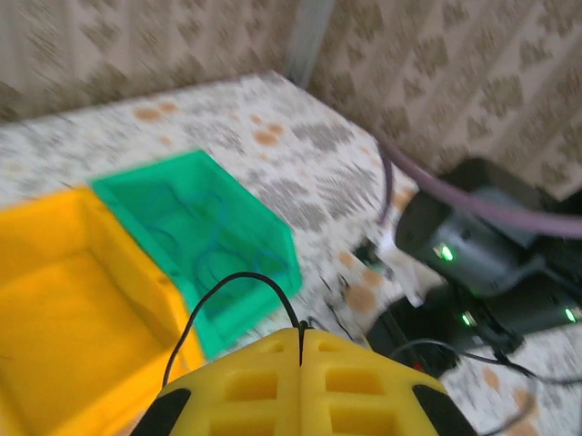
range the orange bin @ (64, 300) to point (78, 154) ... 0.208 m
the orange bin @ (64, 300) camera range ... 0.305 m
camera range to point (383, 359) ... 0.074 m
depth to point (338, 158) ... 0.599 m
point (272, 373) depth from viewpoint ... 0.071 m
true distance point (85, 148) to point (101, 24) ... 0.167 m
